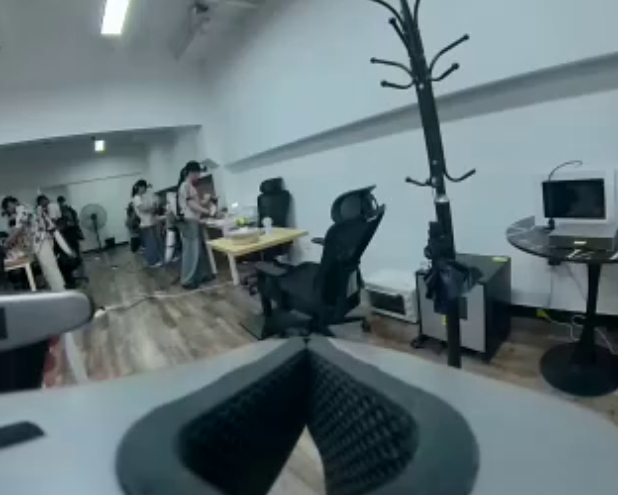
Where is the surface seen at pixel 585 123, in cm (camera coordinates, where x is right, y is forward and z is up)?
(141.7, 110.0, 57.0)

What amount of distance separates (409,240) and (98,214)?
550.0 centimetres

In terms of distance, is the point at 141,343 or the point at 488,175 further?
the point at 141,343

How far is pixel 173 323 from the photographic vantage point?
267.5 cm

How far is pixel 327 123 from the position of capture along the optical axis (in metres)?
2.330

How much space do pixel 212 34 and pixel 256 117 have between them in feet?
4.296

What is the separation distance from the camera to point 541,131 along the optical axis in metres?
1.288

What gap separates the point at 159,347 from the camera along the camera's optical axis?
2.266m

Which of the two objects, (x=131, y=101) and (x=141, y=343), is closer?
(x=141, y=343)

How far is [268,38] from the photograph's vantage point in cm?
254.1

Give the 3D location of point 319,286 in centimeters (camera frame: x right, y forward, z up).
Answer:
(5.8, 162.3, -21.0)

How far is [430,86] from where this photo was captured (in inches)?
31.63

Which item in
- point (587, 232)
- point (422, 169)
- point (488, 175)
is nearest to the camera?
point (587, 232)

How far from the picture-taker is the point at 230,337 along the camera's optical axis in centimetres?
231.5

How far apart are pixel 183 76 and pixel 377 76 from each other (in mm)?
3103

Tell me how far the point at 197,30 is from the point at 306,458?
3945 mm

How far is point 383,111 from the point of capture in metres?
1.892

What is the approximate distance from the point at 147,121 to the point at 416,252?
365.2 centimetres

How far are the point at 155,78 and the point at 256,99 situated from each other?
1670 mm

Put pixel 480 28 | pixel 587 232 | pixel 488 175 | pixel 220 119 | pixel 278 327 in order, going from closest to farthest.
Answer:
pixel 587 232
pixel 480 28
pixel 488 175
pixel 278 327
pixel 220 119

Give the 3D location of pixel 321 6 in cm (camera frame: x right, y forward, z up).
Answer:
(10.4, 194.7, 194.6)

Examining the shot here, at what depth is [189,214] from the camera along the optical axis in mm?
3257

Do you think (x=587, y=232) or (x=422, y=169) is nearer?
(x=587, y=232)
